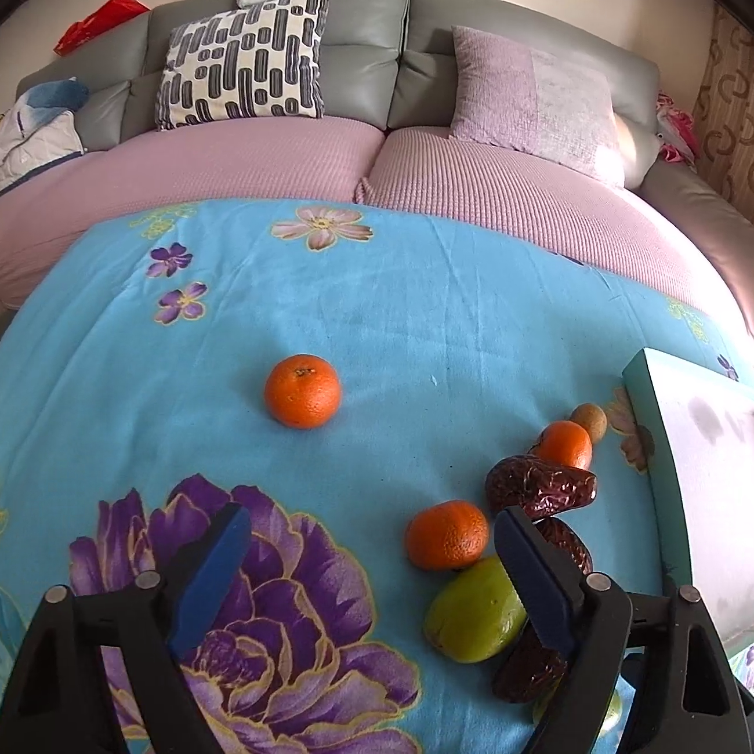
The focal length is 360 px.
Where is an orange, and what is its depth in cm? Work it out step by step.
Location: (304, 385)
Edge pixels: (264, 391), (341, 391)
Apparent size = 341 − 264 = 77 px
Physical size ≈ 3.8 cm
Distance = focal length × physical size ÷ apparent size = 360 × 3.8 ÷ 77 = 17.8 cm
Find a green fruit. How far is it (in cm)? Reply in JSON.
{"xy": [478, 613], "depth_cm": 11.4}
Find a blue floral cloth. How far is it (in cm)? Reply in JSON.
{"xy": [113, 420], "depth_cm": 16.9}
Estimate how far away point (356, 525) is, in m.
0.159
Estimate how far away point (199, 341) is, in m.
0.206
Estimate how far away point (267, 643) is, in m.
0.124
